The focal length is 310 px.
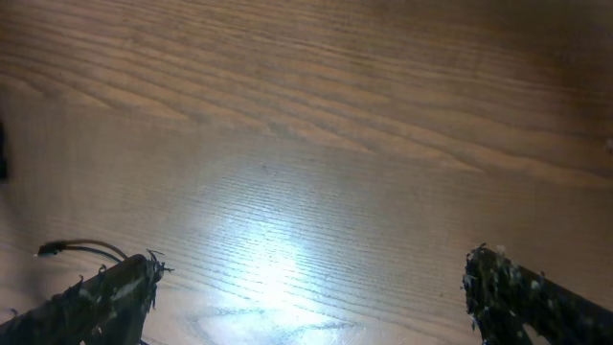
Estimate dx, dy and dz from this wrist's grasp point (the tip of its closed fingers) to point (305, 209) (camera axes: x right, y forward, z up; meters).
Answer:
(0.001, 0.218, -0.004)

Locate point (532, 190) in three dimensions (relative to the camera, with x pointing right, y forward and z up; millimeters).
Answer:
(215, 291, -18)

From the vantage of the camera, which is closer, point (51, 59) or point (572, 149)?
point (572, 149)

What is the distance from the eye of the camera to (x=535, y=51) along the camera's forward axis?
0.901 ft

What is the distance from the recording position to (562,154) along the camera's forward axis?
0.932 feet

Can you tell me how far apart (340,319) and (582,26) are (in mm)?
353

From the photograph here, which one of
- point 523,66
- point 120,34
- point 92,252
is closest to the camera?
point 523,66

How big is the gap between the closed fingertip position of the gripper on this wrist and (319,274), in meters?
0.24

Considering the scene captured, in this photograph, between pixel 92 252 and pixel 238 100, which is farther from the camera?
pixel 92 252

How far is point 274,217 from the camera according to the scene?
1.040 ft

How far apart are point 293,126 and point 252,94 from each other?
50mm

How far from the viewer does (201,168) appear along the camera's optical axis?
317 mm

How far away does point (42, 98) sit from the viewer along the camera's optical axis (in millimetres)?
322

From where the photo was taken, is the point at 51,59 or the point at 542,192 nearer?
the point at 542,192

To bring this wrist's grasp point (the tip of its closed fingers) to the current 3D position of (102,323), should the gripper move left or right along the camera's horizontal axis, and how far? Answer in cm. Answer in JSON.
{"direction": "left", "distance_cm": 4.8}

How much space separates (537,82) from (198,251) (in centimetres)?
36.6

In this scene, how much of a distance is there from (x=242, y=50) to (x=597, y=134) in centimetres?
33.5

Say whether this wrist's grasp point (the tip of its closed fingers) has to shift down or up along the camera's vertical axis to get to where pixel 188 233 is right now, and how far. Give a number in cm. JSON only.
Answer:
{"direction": "down", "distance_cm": 3.1}

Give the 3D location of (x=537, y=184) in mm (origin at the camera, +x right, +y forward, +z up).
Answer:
(220, 290, -13)

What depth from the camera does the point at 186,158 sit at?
12.47 inches

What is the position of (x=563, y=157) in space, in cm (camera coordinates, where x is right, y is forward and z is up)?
(24.0, 28.4, 1.2)

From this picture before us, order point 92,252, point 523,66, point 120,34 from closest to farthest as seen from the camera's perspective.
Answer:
point 523,66, point 120,34, point 92,252

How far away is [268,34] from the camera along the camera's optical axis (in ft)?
0.96

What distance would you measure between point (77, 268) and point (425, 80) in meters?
0.42

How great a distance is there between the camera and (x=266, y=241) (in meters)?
0.32

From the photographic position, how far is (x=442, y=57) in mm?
282

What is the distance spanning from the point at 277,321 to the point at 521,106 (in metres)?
0.32
